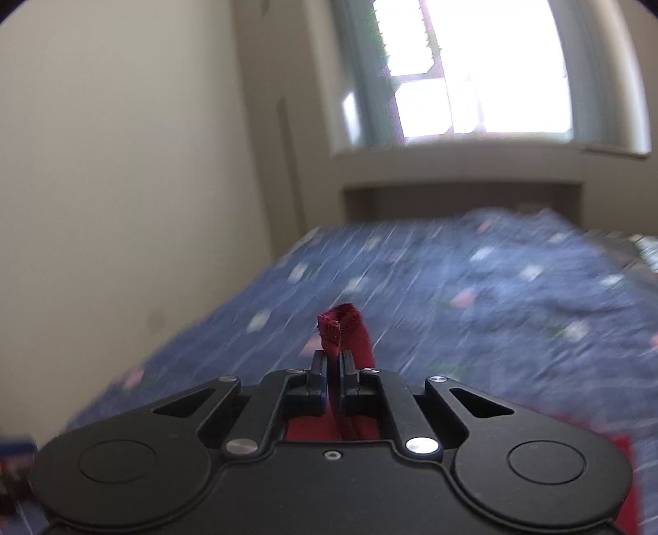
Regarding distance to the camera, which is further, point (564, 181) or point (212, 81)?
point (212, 81)

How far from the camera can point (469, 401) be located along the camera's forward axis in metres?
0.078

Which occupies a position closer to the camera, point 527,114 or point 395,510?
point 395,510

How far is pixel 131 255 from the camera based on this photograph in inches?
43.99

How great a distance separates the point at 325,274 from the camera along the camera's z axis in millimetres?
785

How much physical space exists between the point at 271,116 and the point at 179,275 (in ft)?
3.473

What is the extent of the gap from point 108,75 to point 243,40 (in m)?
0.970

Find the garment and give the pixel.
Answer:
(341, 325)

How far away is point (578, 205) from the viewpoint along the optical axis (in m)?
1.188

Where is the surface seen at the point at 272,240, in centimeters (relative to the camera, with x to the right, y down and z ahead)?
(-39.9, -28.0, 197.8)

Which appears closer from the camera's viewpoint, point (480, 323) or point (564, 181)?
point (480, 323)

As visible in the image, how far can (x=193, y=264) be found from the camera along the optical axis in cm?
143.0

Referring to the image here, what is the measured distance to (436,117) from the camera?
171.5cm

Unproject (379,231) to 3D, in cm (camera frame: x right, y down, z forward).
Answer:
(16.2, -18.1, 107.0)

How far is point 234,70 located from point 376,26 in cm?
97.7

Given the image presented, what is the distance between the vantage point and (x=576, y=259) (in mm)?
565

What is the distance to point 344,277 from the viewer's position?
0.743m

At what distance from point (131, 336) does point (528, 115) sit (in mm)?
2486
